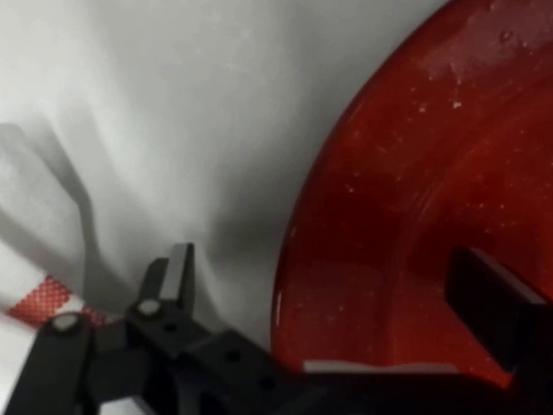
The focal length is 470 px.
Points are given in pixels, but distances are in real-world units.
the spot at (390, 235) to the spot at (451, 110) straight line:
4 cm
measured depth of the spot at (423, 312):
17 cm
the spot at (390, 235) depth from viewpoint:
15 cm
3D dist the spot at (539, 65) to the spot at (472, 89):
2 cm
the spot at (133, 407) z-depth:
14 cm
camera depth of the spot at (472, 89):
14 cm
